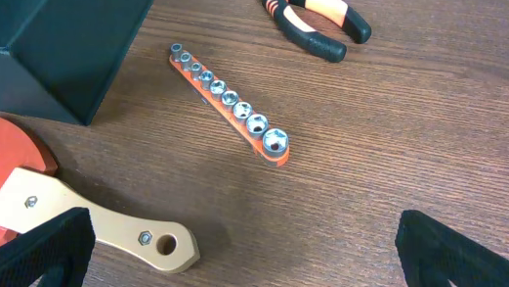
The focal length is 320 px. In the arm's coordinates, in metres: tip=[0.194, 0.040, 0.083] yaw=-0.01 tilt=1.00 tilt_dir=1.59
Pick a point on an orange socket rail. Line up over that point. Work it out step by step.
Orange socket rail: pixel (274, 161)
Going straight down, the gripper lands at: (254, 265)
Error right in the picture: about 0.013 m
Error up in the picture: about 0.058 m
Picture right, in the arm's axes = (cos(yaw), sin(yaw)) = (cos(-0.01), sin(-0.01)) = (1.000, -0.010)
Picture up, in the arm's axes = (-sin(yaw), cos(yaw)) = (0.010, 1.000)
Move = error right * picture right + error up * picture up = 0.013 * (1.000, -0.010) + 0.058 * (0.010, 1.000) = (0.014, 0.058) m
Target = tip + move = (0.194, 0.040) + (0.014, 0.058) = (0.208, 0.098) m
Distance to move = sqrt(0.014^2 + 0.058^2) = 0.060 m
Lined up to begin with (within 0.02 m)? 0.060 >= 0.02, so no
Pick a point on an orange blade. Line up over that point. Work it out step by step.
Orange blade: pixel (5, 149)
Going straight down, the gripper lands at: (254, 265)
Error right in the picture: about -0.167 m
Error up in the picture: about 0.069 m
Picture right, in the arm's axes = (cos(yaw), sin(yaw)) = (cos(-0.01), sin(-0.01)) = (1.000, -0.010)
Picture up, in the arm's axes = (-sin(yaw), cos(yaw)) = (0.010, 1.000)
Move = error right * picture right + error up * picture up = -0.167 * (1.000, -0.010) + 0.069 * (0.010, 1.000) = (-0.166, 0.071) m
Target = tip + move = (0.194, 0.040) + (-0.166, 0.071) = (0.028, 0.111) m
Distance to move = sqrt((-0.166)^2 + 0.071^2) = 0.181 m
Lined up to begin with (within 0.02 m)? 0.181 >= 0.02, so no
